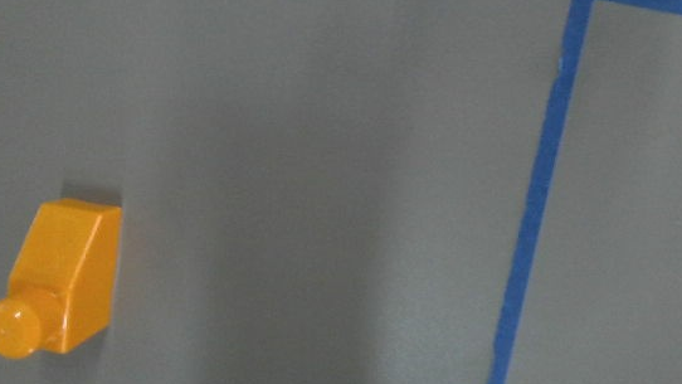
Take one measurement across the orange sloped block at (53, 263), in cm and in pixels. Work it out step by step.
Real size ~ 6.9 cm
Endpoints: (44, 349), (60, 200)
Size in the image = sqrt((60 - 44)**2 + (349 - 200)**2) = 150 px
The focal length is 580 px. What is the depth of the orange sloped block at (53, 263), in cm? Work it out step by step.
Depth = focal length * real size / size in the image = 580 * 6.9 / 150 = 26.7 cm
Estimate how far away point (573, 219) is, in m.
0.285
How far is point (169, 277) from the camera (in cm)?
29.9
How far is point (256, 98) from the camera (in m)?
0.289
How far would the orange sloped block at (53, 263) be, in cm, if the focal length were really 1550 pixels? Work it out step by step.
Depth = focal length * real size / size in the image = 1550 * 6.9 / 150 = 71.3 cm
